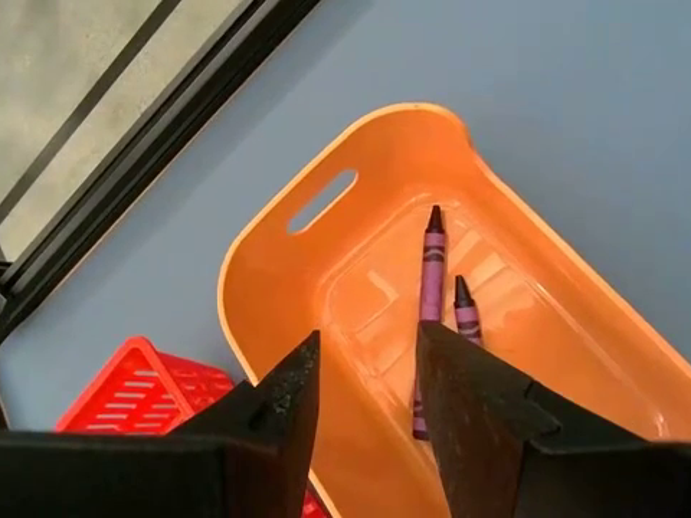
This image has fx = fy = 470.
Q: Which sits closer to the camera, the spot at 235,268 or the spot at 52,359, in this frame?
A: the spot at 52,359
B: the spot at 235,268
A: B
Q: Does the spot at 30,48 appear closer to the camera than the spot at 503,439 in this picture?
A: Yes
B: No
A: B
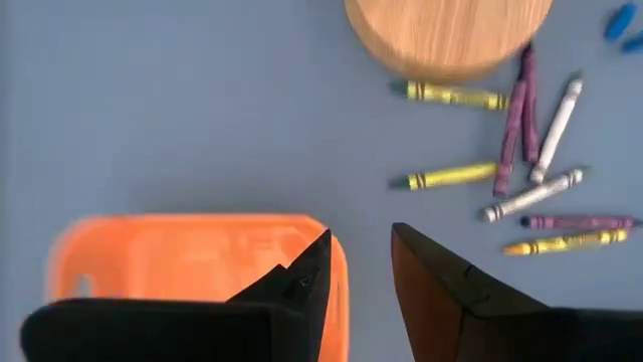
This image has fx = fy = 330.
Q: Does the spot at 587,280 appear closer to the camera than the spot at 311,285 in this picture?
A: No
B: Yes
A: A
